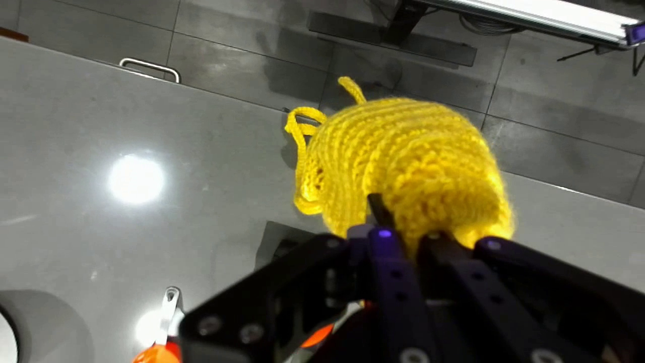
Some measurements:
Depth reading at point [586, 95]?
Options: 4.30 m | 2.41 m | 1.35 m
1.35 m
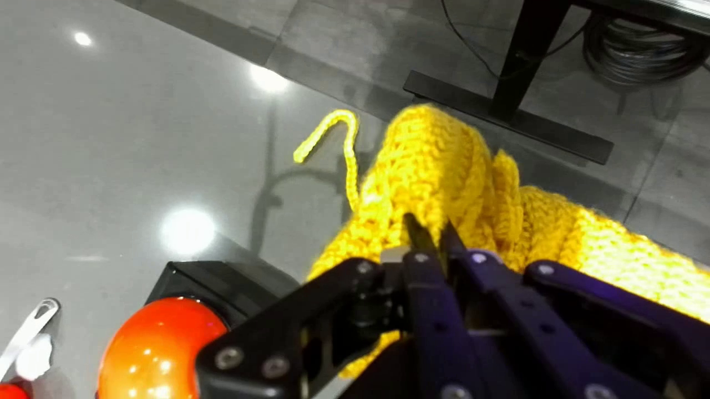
Depth reading at point [580, 192]?
Options: 1.16 m | 6.77 m | 2.09 m | 3.76 m
1.16 m
